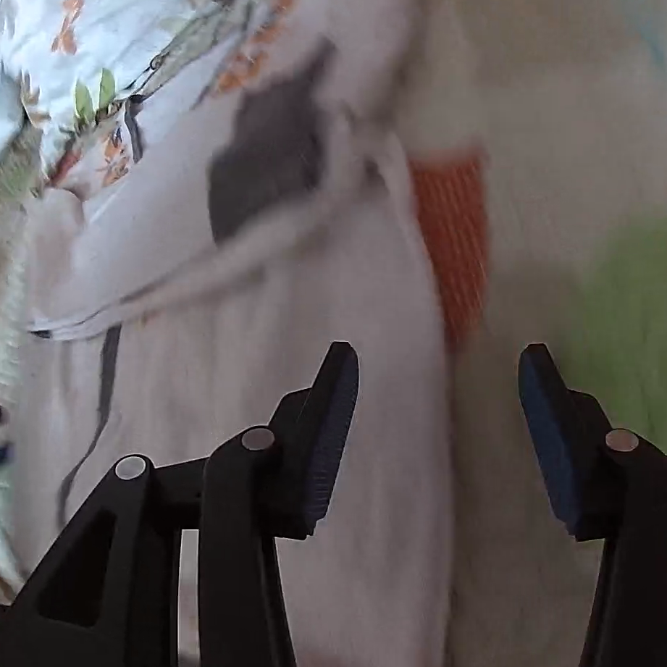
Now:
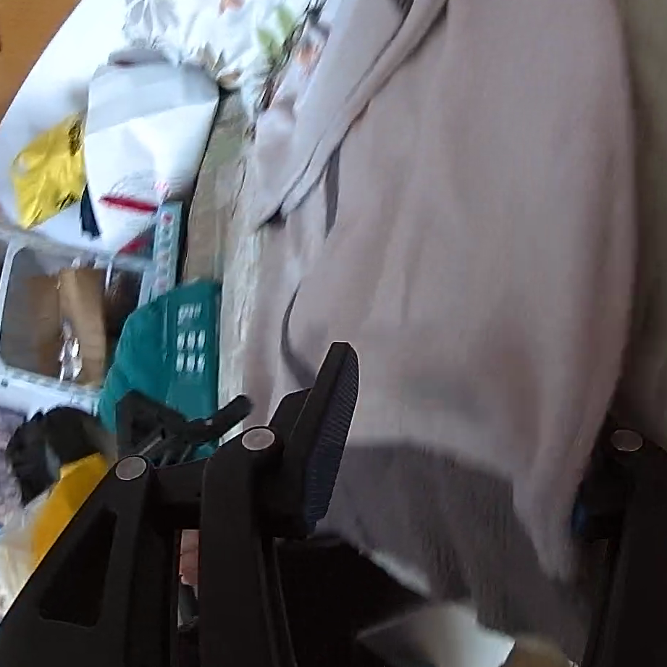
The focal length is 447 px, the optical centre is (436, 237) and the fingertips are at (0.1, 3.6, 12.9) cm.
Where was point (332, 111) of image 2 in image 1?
[119, 290]
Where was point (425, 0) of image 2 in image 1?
[246, 257]
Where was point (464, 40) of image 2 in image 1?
[278, 325]
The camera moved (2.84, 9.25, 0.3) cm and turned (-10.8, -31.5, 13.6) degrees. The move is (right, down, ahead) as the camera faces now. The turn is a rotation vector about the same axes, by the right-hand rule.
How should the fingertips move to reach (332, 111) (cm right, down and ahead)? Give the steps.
In image 1: (119, 290)
Lens distortion: too large to triangulate
Depth ≈ 30.0 cm
Right of the camera ≈ -7.4 cm
Down from the camera ≈ -8.9 cm
From the fingertips = (right, down, depth) − fingertips = (-7.4, -8.9, 30.0) − (0.1, 3.6, 12.9) = (-7.5, -12.5, 17.1) cm
Between the fingers? no
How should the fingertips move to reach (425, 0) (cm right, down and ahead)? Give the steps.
In image 1: (246, 257)
Lens distortion: too large to triangulate
Depth ≈ 20.2 cm
Right of the camera ≈ -0.6 cm
Down from the camera ≈ -11.9 cm
From the fingertips = (right, down, depth) − fingertips = (-0.6, -11.9, 20.2) − (0.1, 3.6, 12.9) = (-0.7, -15.5, 7.3) cm
Between the fingers? no
